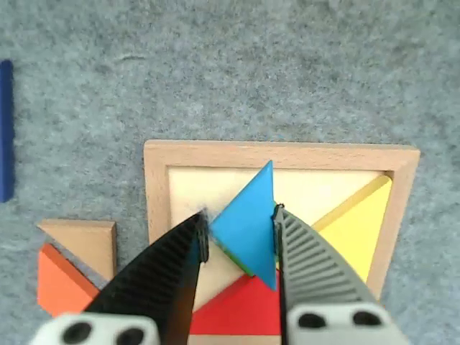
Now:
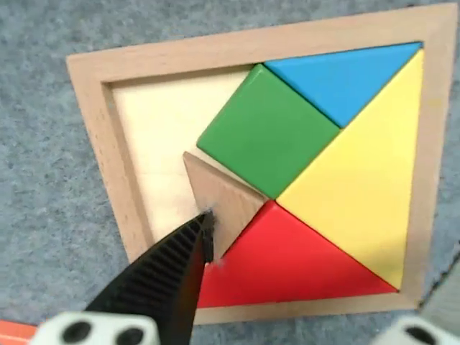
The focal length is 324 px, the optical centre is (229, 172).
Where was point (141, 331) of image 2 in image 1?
on the gripper
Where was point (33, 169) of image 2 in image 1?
[134, 148]
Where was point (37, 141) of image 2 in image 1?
[151, 129]
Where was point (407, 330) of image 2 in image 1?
on the gripper
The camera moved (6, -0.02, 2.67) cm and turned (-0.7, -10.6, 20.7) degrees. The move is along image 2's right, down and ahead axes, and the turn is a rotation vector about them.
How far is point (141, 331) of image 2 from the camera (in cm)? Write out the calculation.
Same point in image 1: it moves with the camera, so can't triangulate
Depth ≈ 7.2 cm
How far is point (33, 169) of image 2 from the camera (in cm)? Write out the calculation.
Same point in image 1: (134, 148)
Lens distortion: small
Corrected for the turn = (134, 148) rotated by (0.7, 10.6, -20.7) degrees = (192, 168)
Parallax in x = 192 - 33 = 159 px
Pixels from centre = 192 - 229 = -37 px
Depth = (focal length * move right - pixels from centre * move ahead) / parallax = (324 * 6 - (-37) * 2.67) / 159 = (1944 - (-98.79)) / 159 = 2042.79 / 159 = 12.8 cm
